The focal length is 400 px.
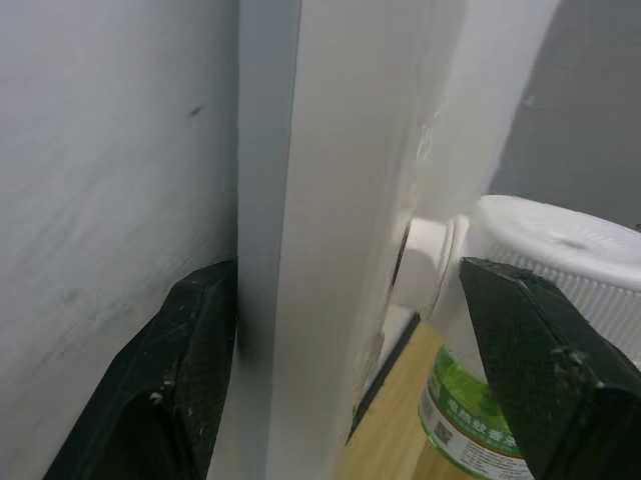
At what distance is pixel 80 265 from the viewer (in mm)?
70

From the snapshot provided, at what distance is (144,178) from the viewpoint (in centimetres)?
7.4

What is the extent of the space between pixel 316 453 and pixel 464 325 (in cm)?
5.3

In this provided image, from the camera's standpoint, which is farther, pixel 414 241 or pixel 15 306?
pixel 414 241

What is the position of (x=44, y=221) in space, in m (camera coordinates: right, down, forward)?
(-0.043, -0.002, 0.061)

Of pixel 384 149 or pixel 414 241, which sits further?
pixel 414 241

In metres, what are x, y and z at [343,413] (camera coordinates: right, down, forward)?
(0.006, 0.045, 0.100)

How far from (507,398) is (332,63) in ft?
0.224

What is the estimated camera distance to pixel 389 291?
0.107m

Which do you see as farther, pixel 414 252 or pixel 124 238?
pixel 414 252

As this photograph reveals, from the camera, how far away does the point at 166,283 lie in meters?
0.075

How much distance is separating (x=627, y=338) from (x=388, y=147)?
0.071 m

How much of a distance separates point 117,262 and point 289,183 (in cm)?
3.8

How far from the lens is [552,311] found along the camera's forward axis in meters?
0.068

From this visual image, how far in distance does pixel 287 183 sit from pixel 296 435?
6.9cm

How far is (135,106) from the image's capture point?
6.6 centimetres

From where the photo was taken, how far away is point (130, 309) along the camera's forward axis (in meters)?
0.069

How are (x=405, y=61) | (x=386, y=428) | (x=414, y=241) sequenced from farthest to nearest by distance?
(x=386, y=428)
(x=414, y=241)
(x=405, y=61)

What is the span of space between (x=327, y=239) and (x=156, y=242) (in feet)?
0.117

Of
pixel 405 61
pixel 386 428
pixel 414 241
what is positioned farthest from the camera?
pixel 386 428

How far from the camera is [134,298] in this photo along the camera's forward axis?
0.225ft

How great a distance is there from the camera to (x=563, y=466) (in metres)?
0.061

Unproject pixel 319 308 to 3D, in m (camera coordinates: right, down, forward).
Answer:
(0.000, 0.015, 0.082)
